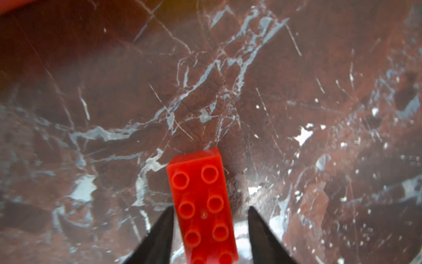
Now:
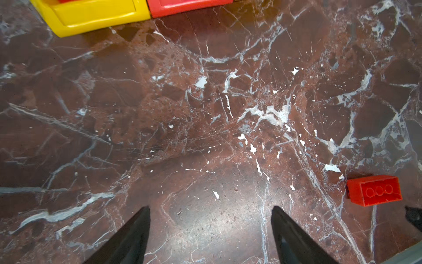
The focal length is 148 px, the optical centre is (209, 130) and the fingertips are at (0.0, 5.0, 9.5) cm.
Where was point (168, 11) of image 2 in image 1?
out of view
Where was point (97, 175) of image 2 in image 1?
out of view
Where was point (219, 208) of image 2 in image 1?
out of view
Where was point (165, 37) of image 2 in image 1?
out of view
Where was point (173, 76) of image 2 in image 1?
[19, 182]
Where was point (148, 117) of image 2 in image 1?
out of view
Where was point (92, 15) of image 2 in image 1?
out of view
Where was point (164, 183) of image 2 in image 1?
out of view
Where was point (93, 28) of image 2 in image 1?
out of view
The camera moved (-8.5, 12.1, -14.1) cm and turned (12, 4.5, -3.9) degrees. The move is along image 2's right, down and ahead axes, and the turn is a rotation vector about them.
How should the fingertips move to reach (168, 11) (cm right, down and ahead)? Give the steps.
In image 1: out of view, so can't triangulate
Depth by eye ≈ 20.1 cm
Right of the camera ≈ -5.7 cm
Down from the camera ≈ -15.2 cm
From the fingertips = (right, down, depth) - fingertips = (-5.7, -15.2, 20.1) - (0.0, 5.0, 9.5) = (-5.7, -20.2, 10.6) cm
Would the fingertips close on that exact spot? no
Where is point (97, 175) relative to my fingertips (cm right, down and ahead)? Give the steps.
In image 1: out of view, so can't triangulate
Depth by eye ≈ 20.0 cm
Right of the camera ≈ -15.3 cm
Down from the camera ≈ 5.7 cm
From the fingertips = (right, down, depth) - fingertips = (-15.3, 5.7, 20.0) - (0.0, 5.0, 9.5) = (-15.3, 0.7, 10.5) cm
Would the fingertips close on that exact spot? no
